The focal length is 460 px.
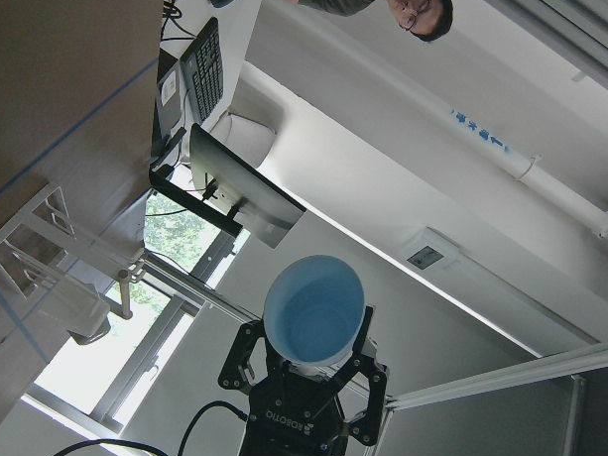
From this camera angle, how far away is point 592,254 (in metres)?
2.548

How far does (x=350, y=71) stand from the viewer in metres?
2.461

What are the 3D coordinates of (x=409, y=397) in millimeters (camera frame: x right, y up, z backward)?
(301, -485, -1313)

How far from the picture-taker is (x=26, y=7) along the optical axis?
1.441 ft

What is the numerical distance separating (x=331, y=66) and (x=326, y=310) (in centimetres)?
227.3

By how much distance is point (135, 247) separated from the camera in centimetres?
131.8

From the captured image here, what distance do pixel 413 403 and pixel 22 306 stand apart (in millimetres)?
1010

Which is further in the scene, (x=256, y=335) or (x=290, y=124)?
(x=290, y=124)

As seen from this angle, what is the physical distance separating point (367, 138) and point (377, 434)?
2.107 m

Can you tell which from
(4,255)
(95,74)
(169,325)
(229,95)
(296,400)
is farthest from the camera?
(169,325)

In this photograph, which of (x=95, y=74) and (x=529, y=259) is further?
(x=529, y=259)

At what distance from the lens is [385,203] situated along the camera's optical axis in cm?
266.0

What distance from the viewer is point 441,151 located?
2473 millimetres

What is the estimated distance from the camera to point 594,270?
2513 mm

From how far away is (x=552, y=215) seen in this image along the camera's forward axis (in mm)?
2552

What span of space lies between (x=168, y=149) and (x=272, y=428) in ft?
3.272

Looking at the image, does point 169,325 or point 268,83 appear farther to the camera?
point 169,325

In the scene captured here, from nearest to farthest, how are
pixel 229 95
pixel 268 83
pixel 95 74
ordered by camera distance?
pixel 95 74 < pixel 229 95 < pixel 268 83

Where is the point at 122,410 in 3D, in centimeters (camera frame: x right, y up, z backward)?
(-95.8, -96.7, -242.6)

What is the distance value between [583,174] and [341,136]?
150.2cm

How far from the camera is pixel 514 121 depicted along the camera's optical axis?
2664 mm

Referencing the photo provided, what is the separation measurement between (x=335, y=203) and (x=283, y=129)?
585 mm

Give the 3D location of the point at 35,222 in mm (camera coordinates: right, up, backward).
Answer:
(-373, 8, -642)
